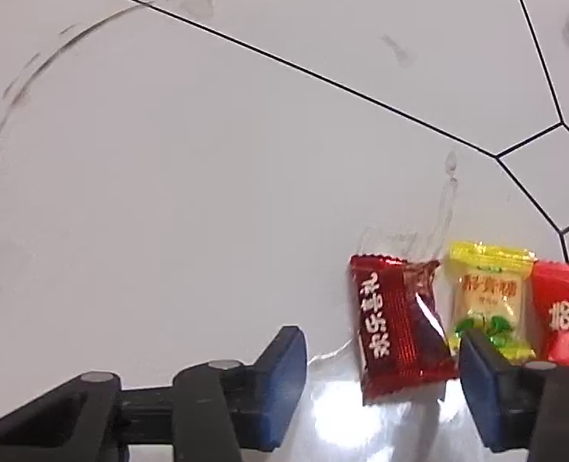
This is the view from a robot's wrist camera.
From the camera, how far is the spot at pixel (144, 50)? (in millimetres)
Maybe 277 mm.
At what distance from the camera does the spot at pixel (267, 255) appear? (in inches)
Estimated at 8.7 in.
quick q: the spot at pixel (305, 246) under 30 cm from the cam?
Yes.
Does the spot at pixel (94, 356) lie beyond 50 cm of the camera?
No.
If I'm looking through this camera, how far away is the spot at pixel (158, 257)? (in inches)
It's about 8.7 in away.
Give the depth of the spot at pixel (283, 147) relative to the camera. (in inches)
9.7 in.
